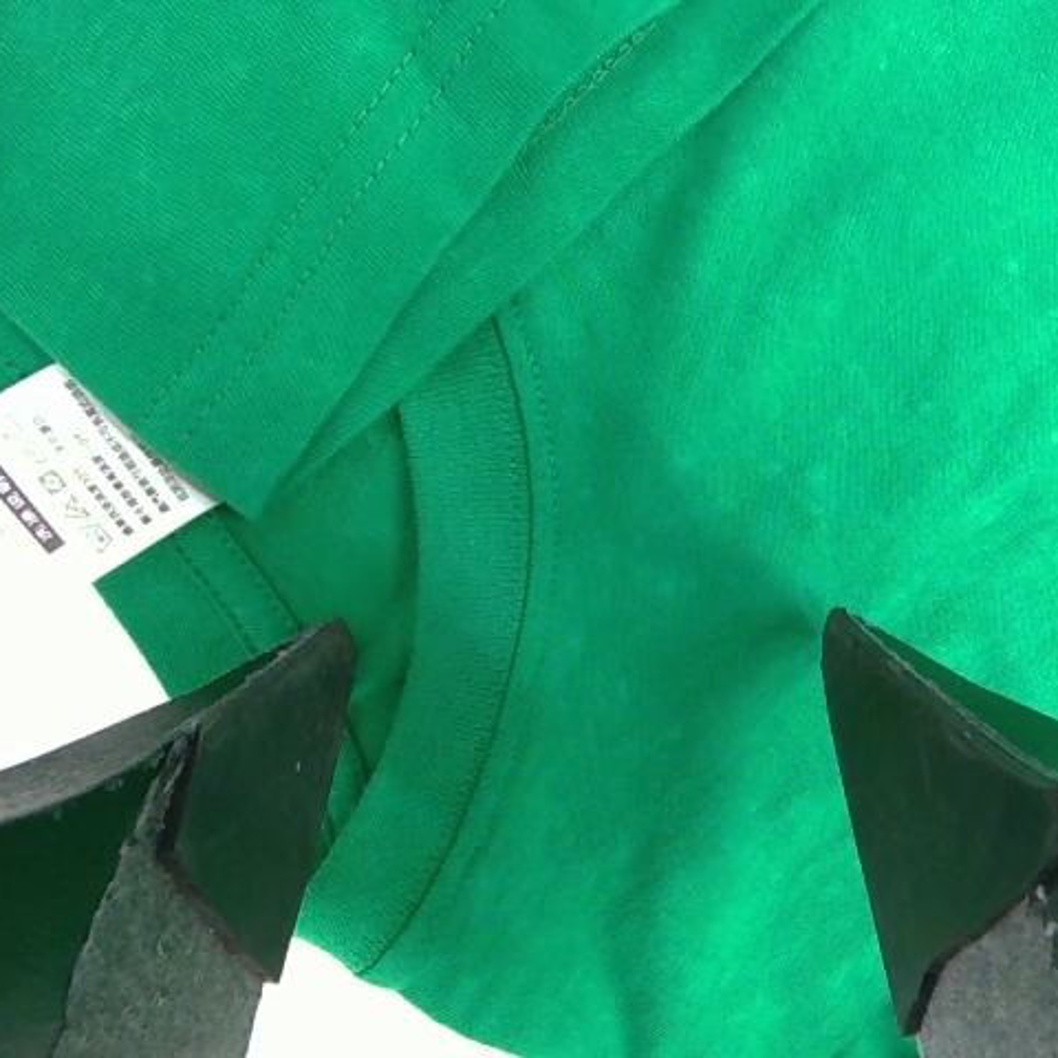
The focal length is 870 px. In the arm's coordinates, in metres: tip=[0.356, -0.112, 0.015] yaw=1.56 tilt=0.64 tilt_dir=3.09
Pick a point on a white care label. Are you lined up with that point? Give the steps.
White care label: at (73, 486)
Going straight down, the gripper lands at: (582, 639)
Gap right in the image ~ -0.082 m
Gap up in the image ~ 0.028 m
Image right, in the arm's axes = (cos(yaw), sin(yaw)) = (cos(1.56), sin(1.56)) = (0.011, 1.000)
Image up, in the arm's axes = (-sin(yaw), cos(yaw)) = (-1.000, 0.011)
Move = gap right * image right + gap up * image up = -0.082 * (0.011, 1.000) + 0.028 * (-1.000, 0.011) = (-0.029, -0.082) m
Goal = tip + move = (0.356, -0.112) + (-0.029, -0.082) = (0.327, -0.194) m
Length of the move = sqrt((-0.029)**2 + (-0.082)**2) = 0.087 m
Lined up (within 0.02 m)? 0.087 >= 0.02, so no
